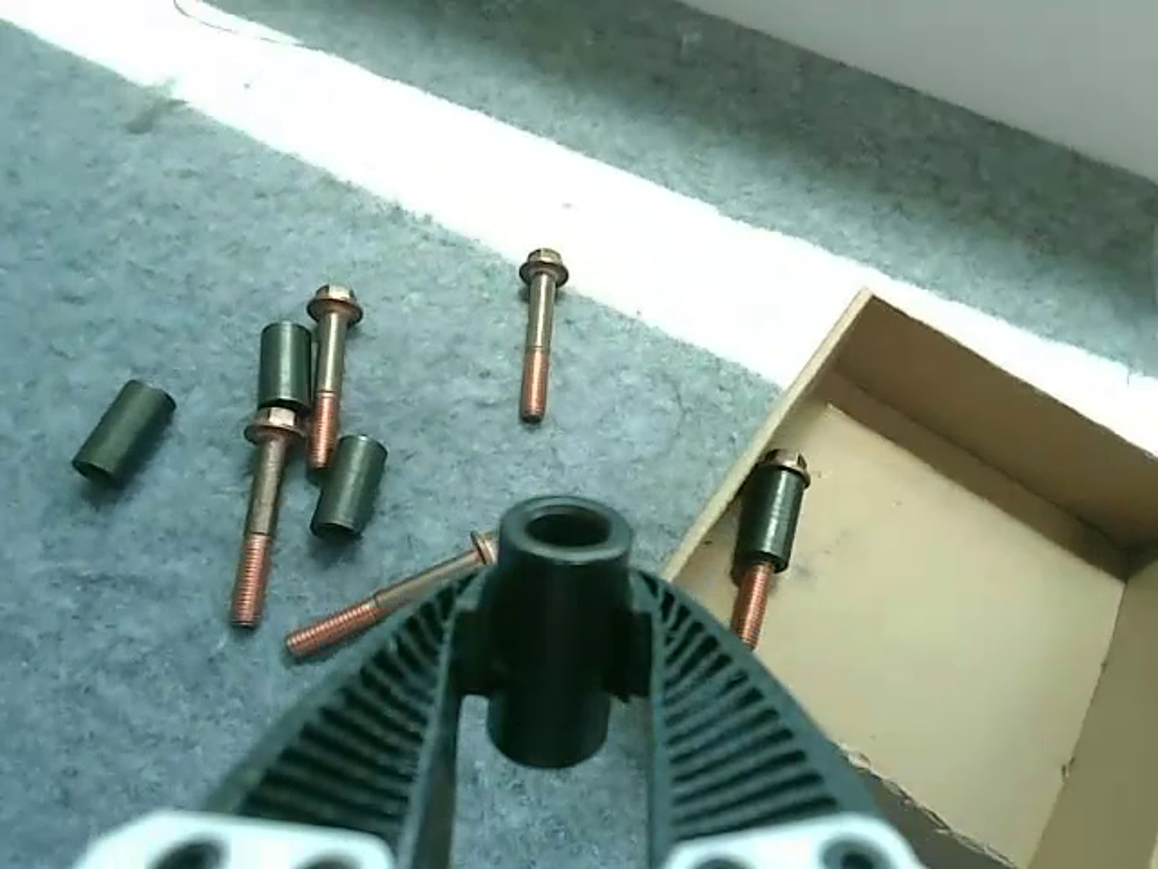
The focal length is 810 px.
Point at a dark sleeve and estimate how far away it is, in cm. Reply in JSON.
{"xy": [556, 625], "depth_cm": 10.7}
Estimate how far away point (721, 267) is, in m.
0.362
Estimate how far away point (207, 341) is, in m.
0.308
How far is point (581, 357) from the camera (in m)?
0.328
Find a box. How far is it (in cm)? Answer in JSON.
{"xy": [941, 598], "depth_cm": 29.6}
